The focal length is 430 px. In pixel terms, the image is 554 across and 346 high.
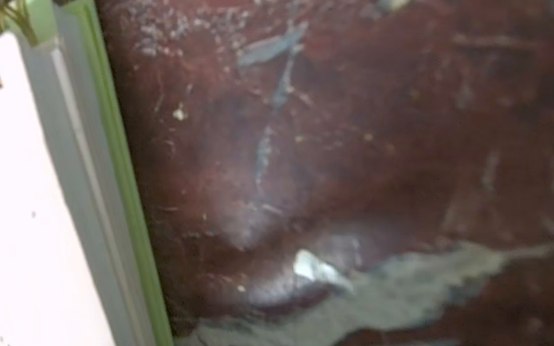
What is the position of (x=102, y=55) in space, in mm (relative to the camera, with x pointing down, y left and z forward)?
(-25, 39, 91)

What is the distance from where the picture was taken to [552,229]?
0.07 metres

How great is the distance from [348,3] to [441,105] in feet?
0.06

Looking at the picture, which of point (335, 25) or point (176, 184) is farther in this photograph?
point (176, 184)

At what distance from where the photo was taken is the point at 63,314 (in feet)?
0.28

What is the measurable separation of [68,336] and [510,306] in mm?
79

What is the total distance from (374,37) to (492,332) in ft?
0.15

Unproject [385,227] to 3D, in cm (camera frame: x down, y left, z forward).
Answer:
(0.8, -1.6, 8.2)

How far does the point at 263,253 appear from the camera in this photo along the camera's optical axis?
0.09 metres

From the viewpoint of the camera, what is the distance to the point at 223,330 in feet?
0.34

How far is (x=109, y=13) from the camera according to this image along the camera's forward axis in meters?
0.09

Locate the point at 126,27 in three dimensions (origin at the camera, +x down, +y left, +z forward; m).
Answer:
(-0.030, 0.032, 0.089)

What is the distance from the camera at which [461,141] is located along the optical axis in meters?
0.07

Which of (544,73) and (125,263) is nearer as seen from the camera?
(544,73)

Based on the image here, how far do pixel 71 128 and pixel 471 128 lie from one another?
0.07 m

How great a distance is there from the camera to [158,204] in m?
0.10

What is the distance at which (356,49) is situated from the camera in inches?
2.94

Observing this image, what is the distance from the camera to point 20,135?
75 mm

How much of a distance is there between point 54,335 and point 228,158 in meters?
0.05
